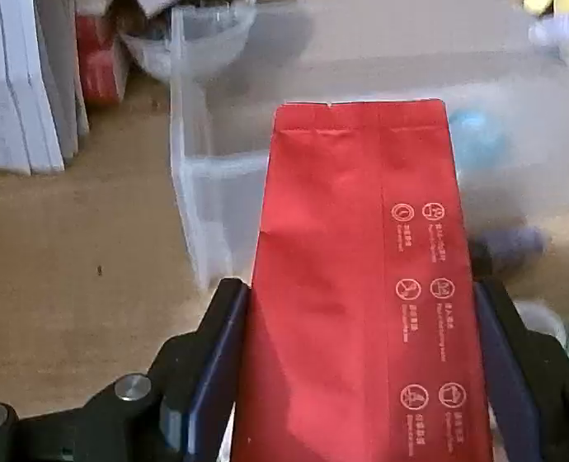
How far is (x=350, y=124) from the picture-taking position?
147 millimetres

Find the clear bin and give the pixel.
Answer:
(215, 157)

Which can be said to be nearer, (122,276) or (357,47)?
(122,276)

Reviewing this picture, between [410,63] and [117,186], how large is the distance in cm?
22.8

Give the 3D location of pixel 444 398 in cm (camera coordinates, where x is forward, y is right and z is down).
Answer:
(9.9, 3.2, 3.6)

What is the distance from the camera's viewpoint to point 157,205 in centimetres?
29.2

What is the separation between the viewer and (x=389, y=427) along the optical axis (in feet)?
0.319

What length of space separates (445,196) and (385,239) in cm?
2.1

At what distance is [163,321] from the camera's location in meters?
0.238

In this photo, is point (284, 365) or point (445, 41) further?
point (445, 41)

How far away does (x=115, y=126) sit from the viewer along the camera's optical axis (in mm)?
345

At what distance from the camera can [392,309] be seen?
0.112 m

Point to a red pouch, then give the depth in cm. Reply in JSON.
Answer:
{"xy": [364, 331], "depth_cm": 11.0}

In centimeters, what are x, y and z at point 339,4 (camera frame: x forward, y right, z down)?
(31.3, 3.4, -15.0)

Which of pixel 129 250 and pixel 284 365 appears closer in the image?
pixel 284 365

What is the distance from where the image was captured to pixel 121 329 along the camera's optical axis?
23.4 cm

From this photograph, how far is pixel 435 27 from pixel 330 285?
28.9 centimetres

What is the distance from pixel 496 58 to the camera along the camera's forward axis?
0.365 m

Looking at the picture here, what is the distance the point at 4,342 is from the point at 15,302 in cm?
2.5
